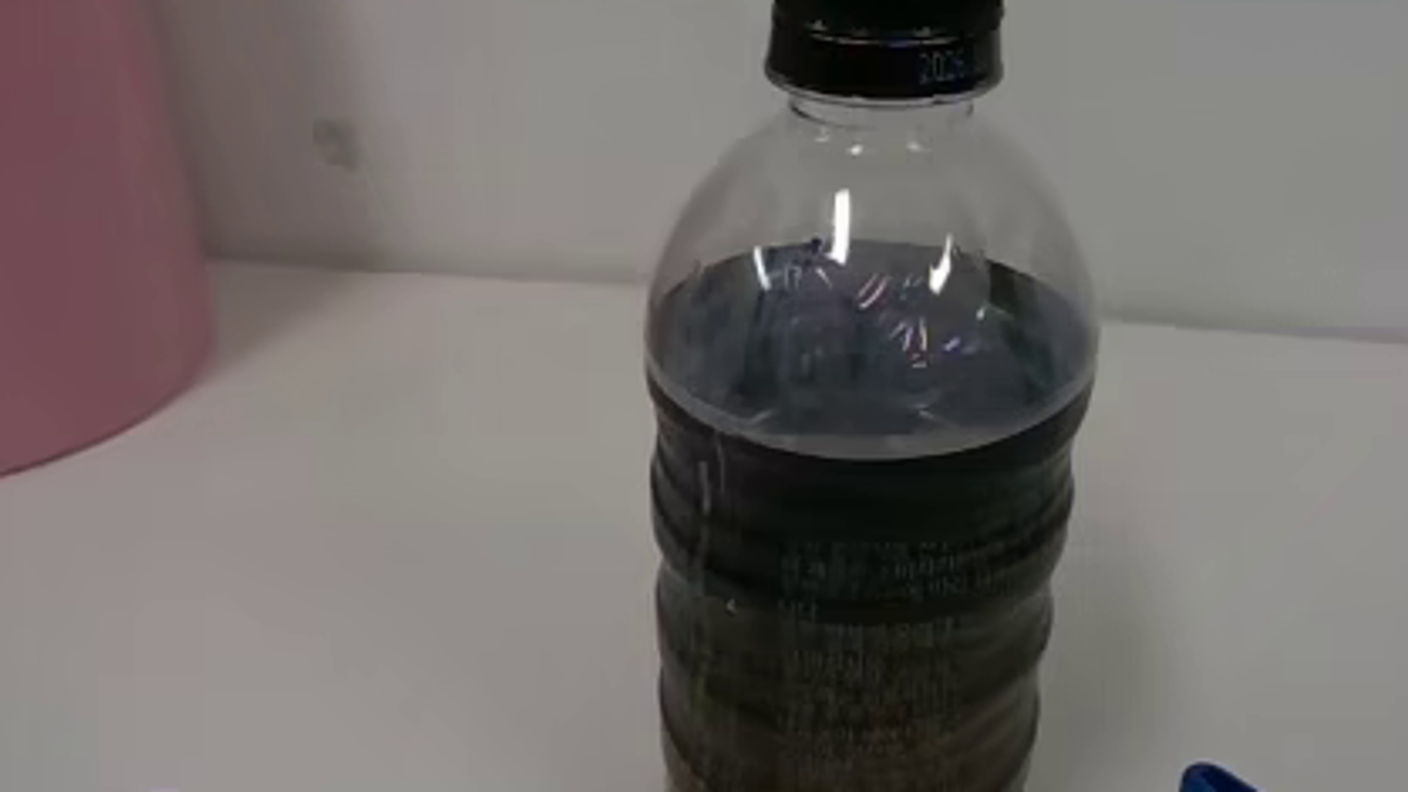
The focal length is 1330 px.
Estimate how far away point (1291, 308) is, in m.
0.452
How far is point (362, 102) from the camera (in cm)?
47.8
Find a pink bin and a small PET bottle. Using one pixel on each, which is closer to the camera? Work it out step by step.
Pink bin: pixel (5, 32), depth ≈ 35.2 cm
Small PET bottle: pixel (864, 470), depth ≈ 18.3 cm
Depths: 18.3 < 35.2
Closer: small PET bottle
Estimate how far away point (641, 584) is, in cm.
34.5
